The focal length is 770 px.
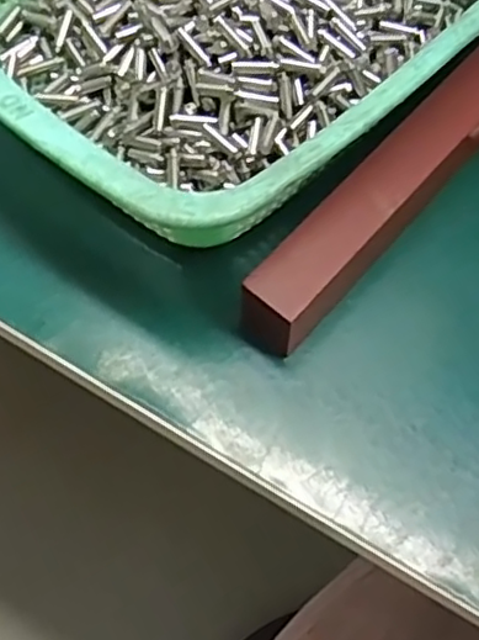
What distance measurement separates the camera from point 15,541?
1.074m

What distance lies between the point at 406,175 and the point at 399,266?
1.86 inches

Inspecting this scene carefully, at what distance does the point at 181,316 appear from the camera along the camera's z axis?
13.23 inches

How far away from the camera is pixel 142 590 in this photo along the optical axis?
1051 mm

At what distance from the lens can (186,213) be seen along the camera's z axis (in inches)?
10.46

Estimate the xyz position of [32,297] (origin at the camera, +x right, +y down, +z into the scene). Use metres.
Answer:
(-0.088, -0.011, 0.339)

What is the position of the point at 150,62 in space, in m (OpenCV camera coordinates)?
(-0.040, -0.117, 0.345)

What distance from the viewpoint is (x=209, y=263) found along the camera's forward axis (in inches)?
13.67

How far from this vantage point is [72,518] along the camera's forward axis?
1.077 m

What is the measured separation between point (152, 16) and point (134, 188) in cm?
11.7

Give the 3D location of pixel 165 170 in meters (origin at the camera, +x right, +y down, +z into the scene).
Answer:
(-0.032, -0.066, 0.337)

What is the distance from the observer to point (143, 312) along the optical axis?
33.6 cm

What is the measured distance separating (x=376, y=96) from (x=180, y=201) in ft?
0.292

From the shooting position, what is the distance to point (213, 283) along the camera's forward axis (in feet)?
1.126

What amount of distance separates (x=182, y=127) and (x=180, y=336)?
92 mm

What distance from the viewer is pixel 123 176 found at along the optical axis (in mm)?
269

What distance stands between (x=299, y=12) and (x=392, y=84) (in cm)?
7.3

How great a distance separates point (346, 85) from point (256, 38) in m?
0.045
